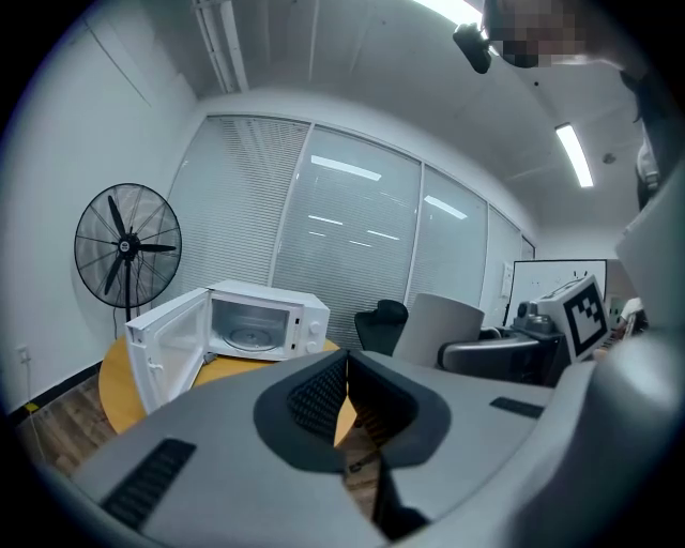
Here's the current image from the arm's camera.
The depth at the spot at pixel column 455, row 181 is 1.4 meters.
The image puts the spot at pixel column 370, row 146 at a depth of 1.2 meters.
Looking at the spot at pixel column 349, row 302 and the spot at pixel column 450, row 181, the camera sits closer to the spot at pixel column 349, row 302.
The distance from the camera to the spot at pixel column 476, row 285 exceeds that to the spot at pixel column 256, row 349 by 1.0 meters.
